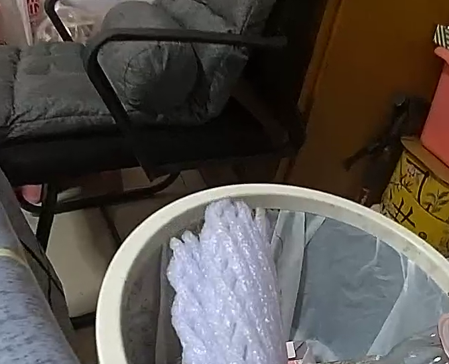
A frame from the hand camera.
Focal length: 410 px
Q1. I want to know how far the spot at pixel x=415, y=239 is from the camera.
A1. The spot at pixel x=415, y=239 sits about 11.1 in away.

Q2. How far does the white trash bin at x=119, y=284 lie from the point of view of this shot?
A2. That's 7.8 in.

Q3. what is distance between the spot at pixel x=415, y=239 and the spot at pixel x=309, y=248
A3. Roughly 3.3 in.

